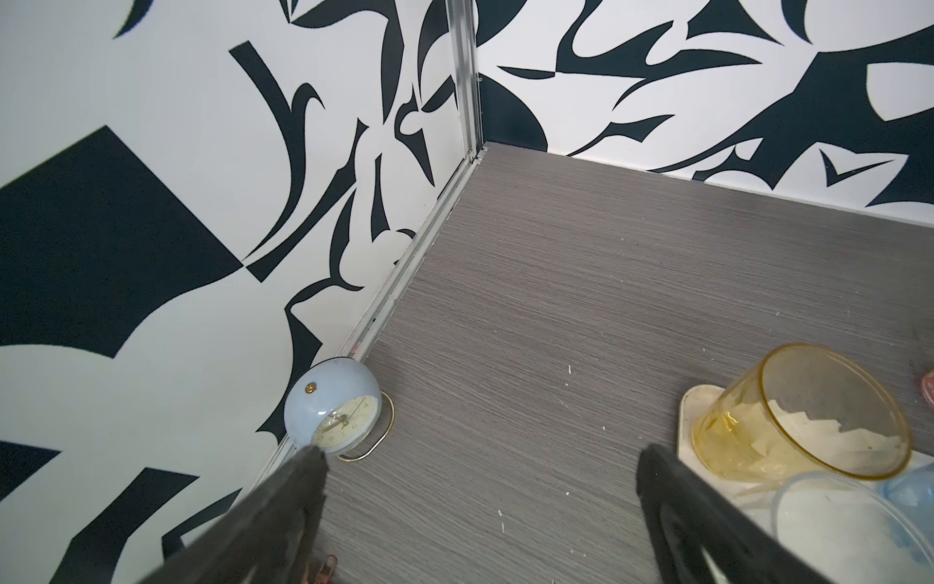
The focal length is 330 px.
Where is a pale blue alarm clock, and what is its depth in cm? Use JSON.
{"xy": [332, 402], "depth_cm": 29.5}
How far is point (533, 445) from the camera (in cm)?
34.2
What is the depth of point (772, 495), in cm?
19.9
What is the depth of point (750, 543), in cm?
6.3
